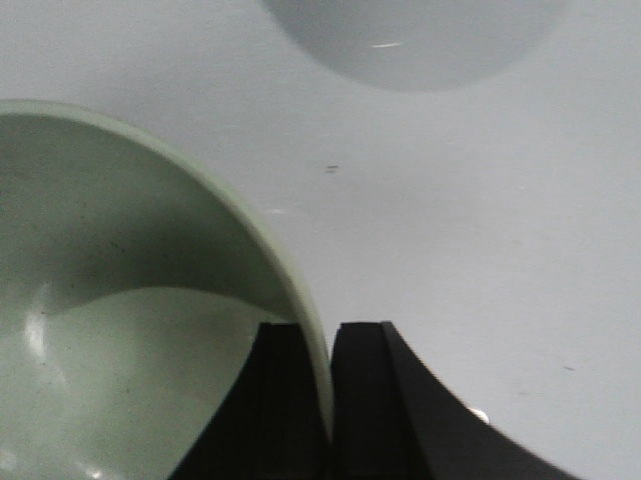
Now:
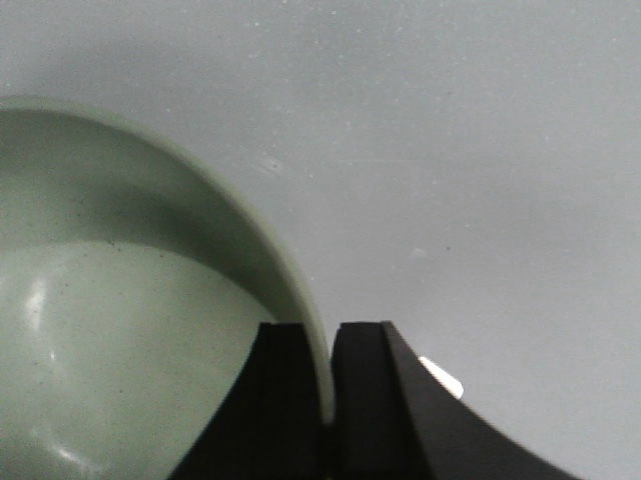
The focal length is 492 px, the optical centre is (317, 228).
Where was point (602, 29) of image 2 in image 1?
[172, 113]
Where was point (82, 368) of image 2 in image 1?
out of view
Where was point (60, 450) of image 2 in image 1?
out of view
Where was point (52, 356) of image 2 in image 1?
out of view
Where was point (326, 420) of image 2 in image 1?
on the gripper
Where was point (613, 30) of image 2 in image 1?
[178, 112]
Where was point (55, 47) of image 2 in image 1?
out of view
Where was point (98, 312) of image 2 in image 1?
out of view
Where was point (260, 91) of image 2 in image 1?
out of view
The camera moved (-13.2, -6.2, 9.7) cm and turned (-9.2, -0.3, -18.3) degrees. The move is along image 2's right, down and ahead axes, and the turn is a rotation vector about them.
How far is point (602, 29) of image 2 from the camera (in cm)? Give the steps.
Match in image 1: (172, 113)
Lens distortion: small
With the camera's turn undone = (172, 113) rotated by (9.2, 0.3, 18.3) degrees = (225, -16)
Shift in x = 225 − 602 = -377 px
Pixels from centre = 225 − 317 = -92 px
Depth = (focal length × move right − pixels from centre × move ahead) ÷ shift = (492 × (-13.2) − (-92) × 9.7) ÷ (-377) = (-6494.4 − (-892.4)) ÷ (-377) = -5602 ÷ (-377) = 14.9 cm
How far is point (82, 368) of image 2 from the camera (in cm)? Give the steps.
Match in image 1: out of view, so can't triangulate
Depth by eye ≈ 15.2 cm
